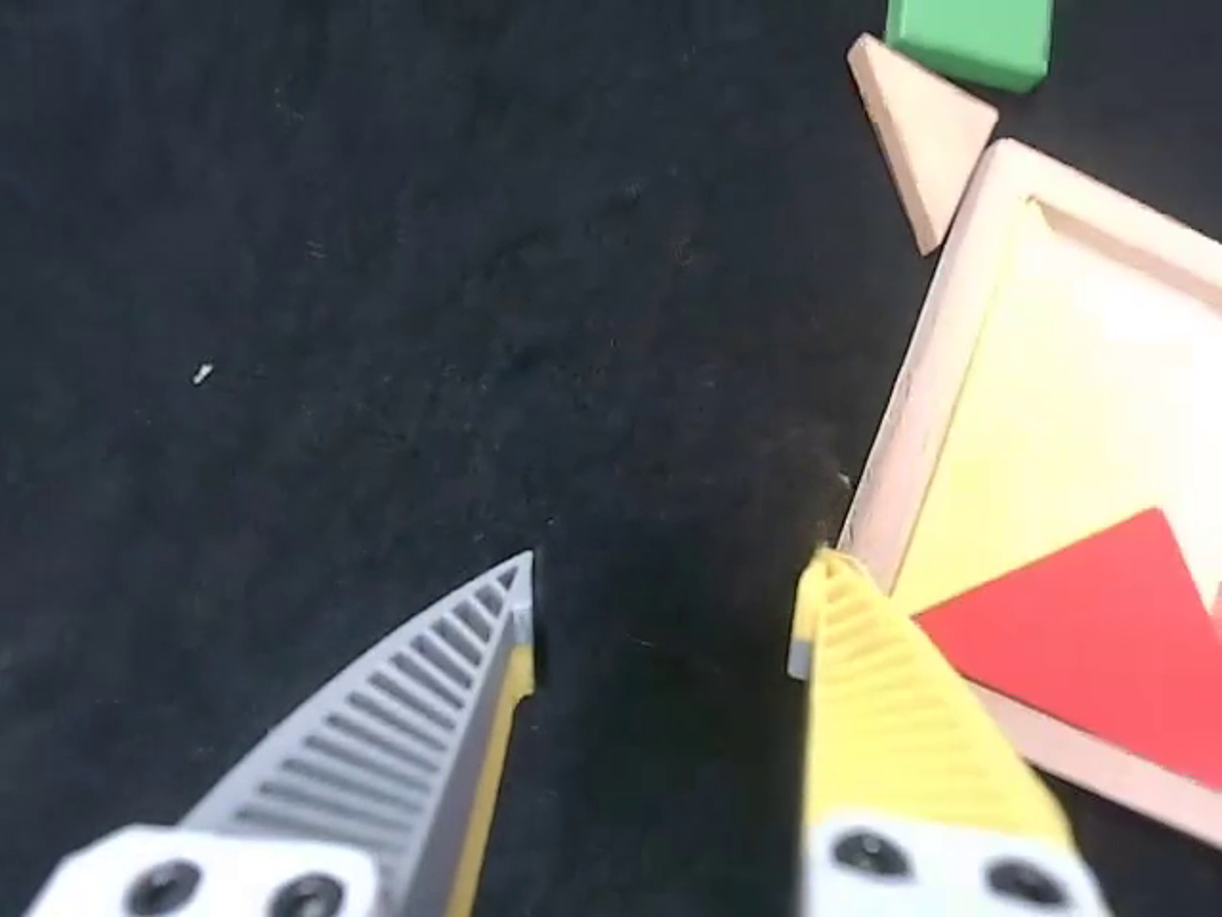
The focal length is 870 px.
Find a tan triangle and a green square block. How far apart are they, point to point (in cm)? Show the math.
Tan triangle: at (936, 128), depth ≈ 18.7 cm
Green square block: at (990, 42), depth ≈ 19.0 cm
Difference across the image ≈ 2.4 cm
Depth difference = 19.0 − 18.7 = 0.3 cm
Total distance = √(difference across the image² + depth difference²) = √(2.4² + 0.3²) = 2.4 cm
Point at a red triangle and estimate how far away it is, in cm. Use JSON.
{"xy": [1096, 635], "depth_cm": 17.5}
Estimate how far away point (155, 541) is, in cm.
15.5
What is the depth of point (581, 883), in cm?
15.8
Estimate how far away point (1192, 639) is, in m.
0.178
